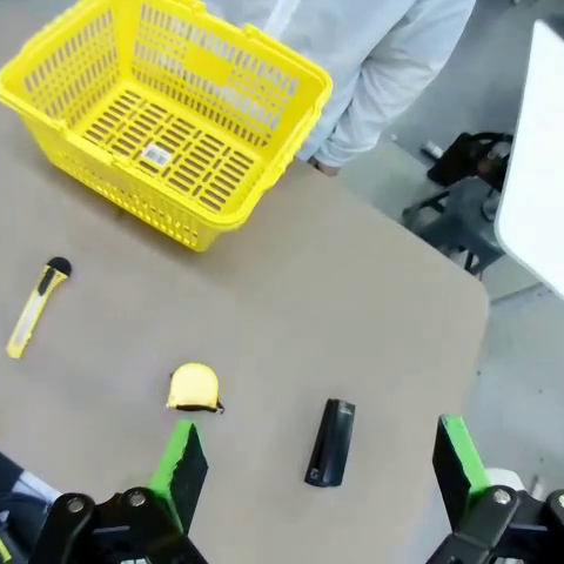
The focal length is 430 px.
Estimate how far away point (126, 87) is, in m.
0.572
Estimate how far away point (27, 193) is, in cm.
48.6
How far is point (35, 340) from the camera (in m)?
0.449
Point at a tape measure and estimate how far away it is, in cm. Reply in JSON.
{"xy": [194, 388], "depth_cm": 49.0}
